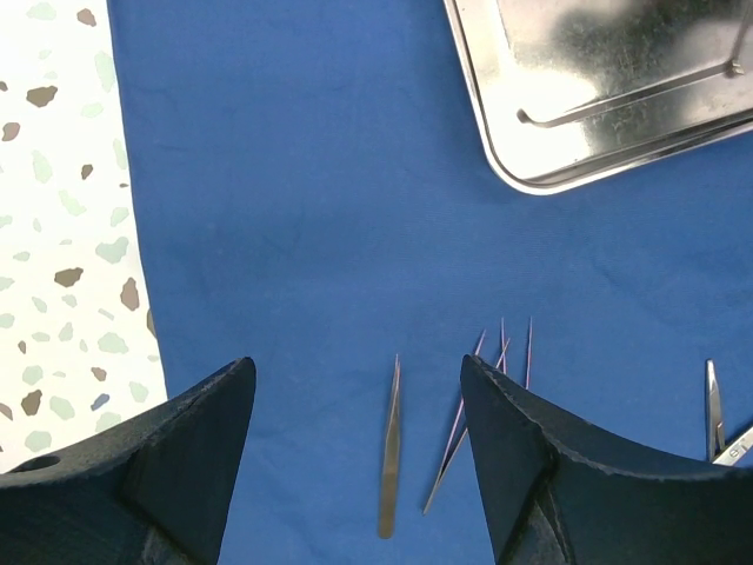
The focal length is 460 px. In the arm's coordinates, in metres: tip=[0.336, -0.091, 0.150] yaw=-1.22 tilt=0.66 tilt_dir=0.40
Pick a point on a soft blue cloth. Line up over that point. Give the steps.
Soft blue cloth: at (331, 228)
Spot straight below the gripper: (376, 288)
Offset right in the picture: about -0.026 m
Offset up in the picture: about 0.035 m
Picture right, in the arm's axes = (cos(yaw), sin(yaw)) = (cos(-1.22), sin(-1.22)) = (0.344, -0.939)
Picture up, in the arm's axes = (-sin(yaw), cos(yaw)) = (0.939, 0.344)
Move = offset right * picture right + offset up * picture up = -0.026 * (0.344, -0.939) + 0.035 * (0.939, 0.344) = (0.024, 0.036) m
New position = tip + move = (0.336, -0.091) + (0.024, 0.036) = (0.360, -0.055) m
Length of the move = sqrt(0.024^2 + 0.036^2) = 0.043 m
Lined up before the move (within 0.02 m)? 0.043 >= 0.02, so no
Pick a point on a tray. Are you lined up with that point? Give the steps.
Tray: at (590, 88)
Spot straight below the gripper: (376, 288)
Offset right in the picture: about 0.118 m
Offset up in the picture: about 0.113 m
Picture right, in the arm's axes = (cos(yaw), sin(yaw)) = (cos(-1.22), sin(-1.22)) = (0.344, -0.939)
Picture up, in the arm's axes = (-sin(yaw), cos(yaw)) = (0.939, 0.344)
Move = offset right * picture right + offset up * picture up = 0.118 * (0.344, -0.939) + 0.113 * (0.939, 0.344) = (0.147, -0.072) m
New position = tip + move = (0.336, -0.091) + (0.147, -0.072) = (0.483, -0.163) m
Length of the move = sqrt(0.147^2 + (-0.072)^2) = 0.164 m
Lined up (within 0.02 m)? 0.164 >= 0.02, so no
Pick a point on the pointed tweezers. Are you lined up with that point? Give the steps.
Pointed tweezers: at (388, 499)
Spot straight below the gripper: (376, 288)
Offset right in the picture: about 0.009 m
Offset up in the picture: about -0.143 m
Picture right, in the arm's axes = (cos(yaw), sin(yaw)) = (cos(-1.22), sin(-1.22)) = (0.344, -0.939)
Picture up, in the arm's axes = (-sin(yaw), cos(yaw)) = (0.939, 0.344)
Move = offset right * picture right + offset up * picture up = 0.009 * (0.344, -0.939) + (-0.143) * (0.939, 0.344) = (-0.131, -0.058) m
New position = tip + move = (0.336, -0.091) + (-0.131, -0.058) = (0.205, -0.149) m
Length of the move = sqrt((-0.131)^2 + (-0.058)^2) = 0.143 m
Lined up (within 0.02 m)? 0.143 >= 0.02, so no
